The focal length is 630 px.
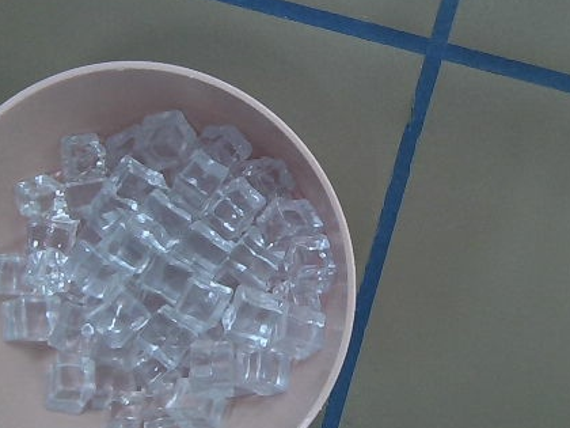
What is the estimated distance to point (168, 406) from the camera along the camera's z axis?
336mm

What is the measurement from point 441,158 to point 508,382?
13.8 cm

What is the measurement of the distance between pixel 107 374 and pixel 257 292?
0.093m

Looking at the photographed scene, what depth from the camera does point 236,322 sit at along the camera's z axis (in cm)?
32.0

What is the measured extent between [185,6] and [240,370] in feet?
0.707

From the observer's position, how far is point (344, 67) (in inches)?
14.66

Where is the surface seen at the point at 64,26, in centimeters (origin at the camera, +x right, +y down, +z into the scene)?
(-13.2, -11.2, 39.0)

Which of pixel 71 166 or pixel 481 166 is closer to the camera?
pixel 71 166

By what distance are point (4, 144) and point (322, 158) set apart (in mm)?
169

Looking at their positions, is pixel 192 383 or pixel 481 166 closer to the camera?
pixel 192 383

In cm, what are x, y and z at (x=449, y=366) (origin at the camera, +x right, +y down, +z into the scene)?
(9.8, 9.0, 36.4)

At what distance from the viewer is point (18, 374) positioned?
1.099ft

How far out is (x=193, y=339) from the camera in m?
0.328

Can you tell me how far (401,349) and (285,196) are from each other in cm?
11.9

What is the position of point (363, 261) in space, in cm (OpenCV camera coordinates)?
(4.6, 2.8, 37.0)

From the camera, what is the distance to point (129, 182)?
33.2cm

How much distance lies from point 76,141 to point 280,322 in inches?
5.60

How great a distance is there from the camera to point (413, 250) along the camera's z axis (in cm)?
36.7

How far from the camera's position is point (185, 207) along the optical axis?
1.061 ft

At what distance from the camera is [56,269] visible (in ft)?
1.095
